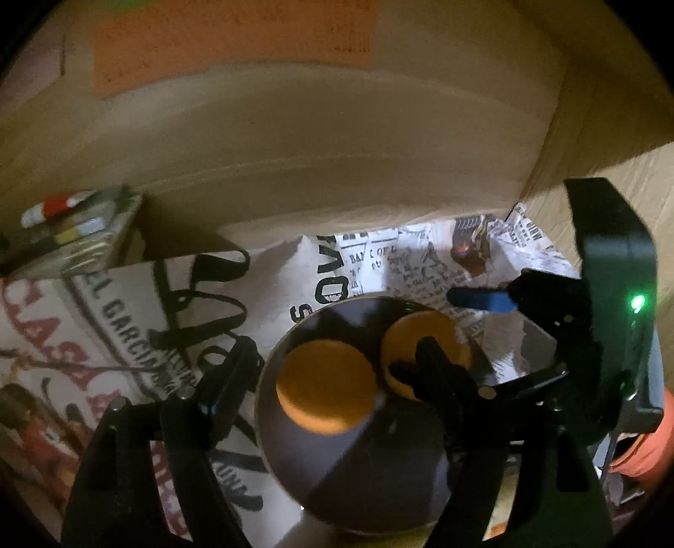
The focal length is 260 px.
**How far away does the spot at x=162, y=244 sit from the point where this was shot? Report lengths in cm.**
19.4 cm from the camera.

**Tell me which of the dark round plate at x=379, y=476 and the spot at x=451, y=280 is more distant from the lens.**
Looks like the spot at x=451, y=280.

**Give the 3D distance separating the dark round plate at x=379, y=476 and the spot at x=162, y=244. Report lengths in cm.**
Around 25.6 cm.

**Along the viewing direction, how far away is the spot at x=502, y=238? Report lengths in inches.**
Its depth is about 14.5 in.

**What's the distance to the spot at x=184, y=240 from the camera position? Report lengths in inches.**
I'd estimate 8.0 in.

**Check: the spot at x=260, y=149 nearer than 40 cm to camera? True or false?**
true

